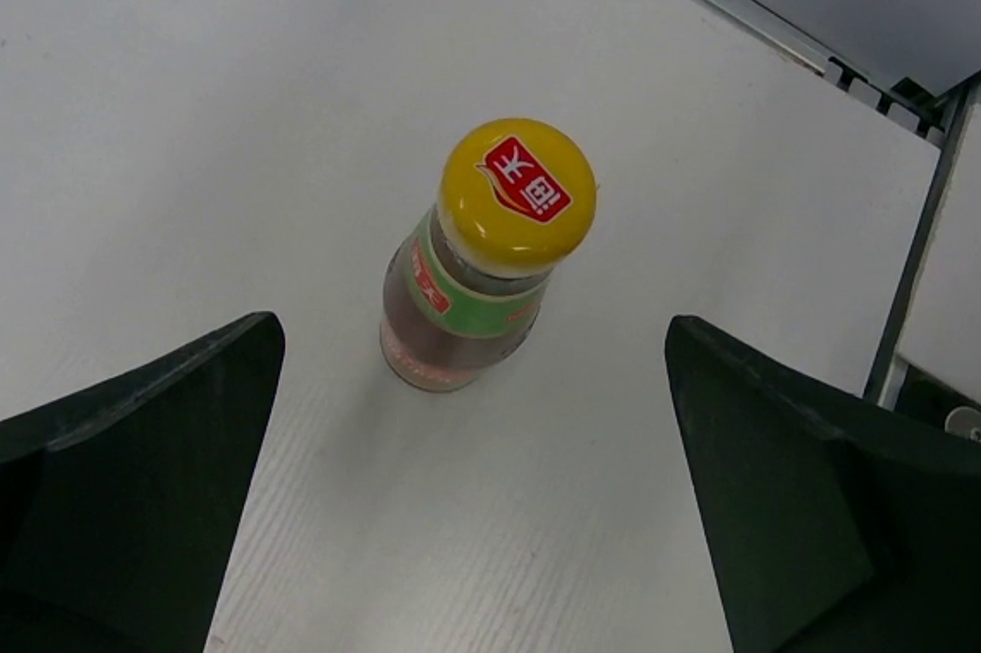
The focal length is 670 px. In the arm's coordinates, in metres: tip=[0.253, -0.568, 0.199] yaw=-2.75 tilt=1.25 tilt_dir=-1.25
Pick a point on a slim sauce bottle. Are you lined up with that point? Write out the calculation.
Slim sauce bottle: pixel (464, 294)
Where the gripper would land if it went straight down: (404, 413)
Offset right in the picture ≈ 0.000 m
Offset up in the picture ≈ 0.011 m
Picture right, in the arm's axes = (cos(yaw), sin(yaw)) = (cos(-2.75), sin(-2.75)) = (-0.924, -0.382)
Picture up, in the arm's axes = (-sin(yaw), cos(yaw)) = (0.382, -0.924)
Move = offset right × picture right + offset up × picture up = 0.000 × (-0.924, -0.382) + 0.011 × (0.382, -0.924) = (0.004, -0.010) m
New position = tip + move = (0.253, -0.568) + (0.004, -0.010) = (0.257, -0.578) m
Distance to move = √(0.004² + (-0.010)²) = 0.011 m
Lined up (within 0.02 m)? 0.011 < 0.02, so yes
